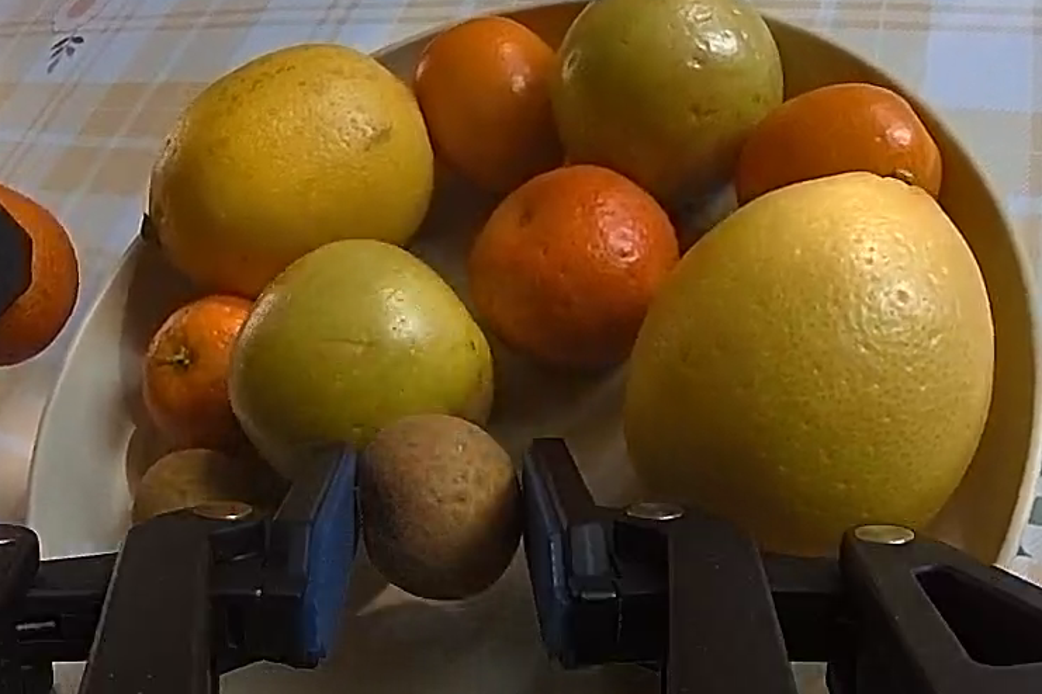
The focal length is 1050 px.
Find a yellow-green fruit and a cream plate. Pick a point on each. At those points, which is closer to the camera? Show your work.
Yellow-green fruit: at (296, 153), depth ~ 20.5 cm
Cream plate: at (421, 673), depth ~ 17.4 cm
Compare the depths: 17.4 < 20.5
Answer: cream plate
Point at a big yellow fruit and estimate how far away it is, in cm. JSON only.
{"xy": [812, 368], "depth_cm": 13.6}
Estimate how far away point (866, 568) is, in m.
0.080
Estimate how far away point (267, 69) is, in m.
0.216
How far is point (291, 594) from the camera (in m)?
0.090
